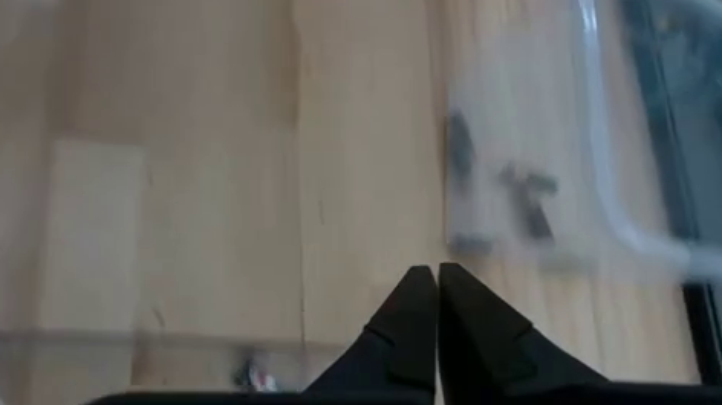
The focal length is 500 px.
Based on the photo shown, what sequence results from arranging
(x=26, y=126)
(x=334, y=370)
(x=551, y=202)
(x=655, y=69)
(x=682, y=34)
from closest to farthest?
(x=334, y=370)
(x=26, y=126)
(x=682, y=34)
(x=551, y=202)
(x=655, y=69)

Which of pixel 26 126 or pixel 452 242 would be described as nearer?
pixel 26 126

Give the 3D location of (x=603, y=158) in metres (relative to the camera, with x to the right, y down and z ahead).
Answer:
(0.109, -0.020, 0.220)

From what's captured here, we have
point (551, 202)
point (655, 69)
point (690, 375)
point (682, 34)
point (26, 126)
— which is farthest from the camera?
point (655, 69)

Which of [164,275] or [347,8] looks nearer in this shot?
[164,275]

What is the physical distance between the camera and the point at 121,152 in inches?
10.70

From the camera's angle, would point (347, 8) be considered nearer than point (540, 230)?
Yes

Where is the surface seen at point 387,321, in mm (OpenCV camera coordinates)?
(4, 18, 76)

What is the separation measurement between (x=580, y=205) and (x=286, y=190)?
264 millimetres

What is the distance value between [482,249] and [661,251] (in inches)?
5.94

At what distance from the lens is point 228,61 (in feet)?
1.023

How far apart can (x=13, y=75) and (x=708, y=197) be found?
53.6cm

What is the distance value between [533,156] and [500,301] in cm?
35.8

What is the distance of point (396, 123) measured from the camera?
360mm

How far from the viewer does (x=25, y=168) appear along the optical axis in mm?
250

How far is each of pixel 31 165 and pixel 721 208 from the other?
0.513 metres

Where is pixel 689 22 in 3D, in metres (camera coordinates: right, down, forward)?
(0.227, -0.125, 0.333)

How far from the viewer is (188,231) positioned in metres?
0.278

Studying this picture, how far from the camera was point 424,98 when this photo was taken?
1.236ft

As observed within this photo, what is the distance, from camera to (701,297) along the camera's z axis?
1.515 ft

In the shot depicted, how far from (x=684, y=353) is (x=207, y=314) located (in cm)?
42.3

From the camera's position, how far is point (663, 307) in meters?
0.446

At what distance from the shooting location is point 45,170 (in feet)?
0.832
